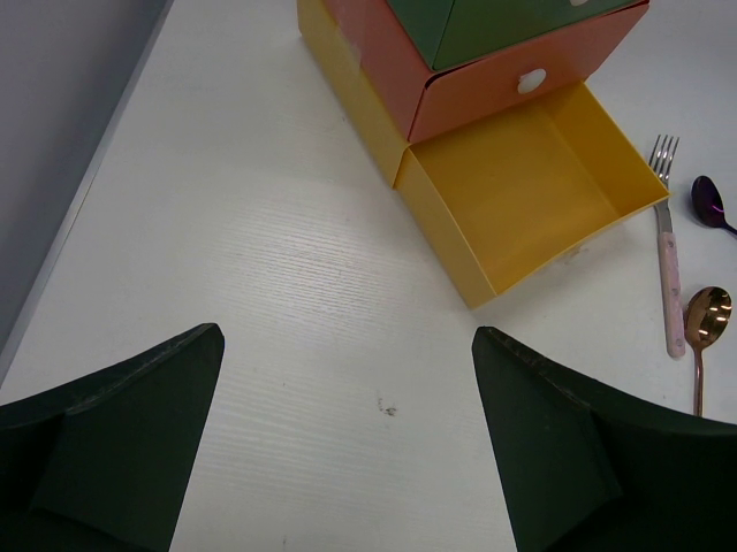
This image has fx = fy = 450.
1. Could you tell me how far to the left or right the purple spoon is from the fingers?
Right by 32.3 centimetres
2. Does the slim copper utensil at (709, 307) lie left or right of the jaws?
Right
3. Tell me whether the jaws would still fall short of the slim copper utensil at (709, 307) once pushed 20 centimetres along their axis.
No
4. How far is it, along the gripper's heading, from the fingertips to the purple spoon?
About 24.7 centimetres
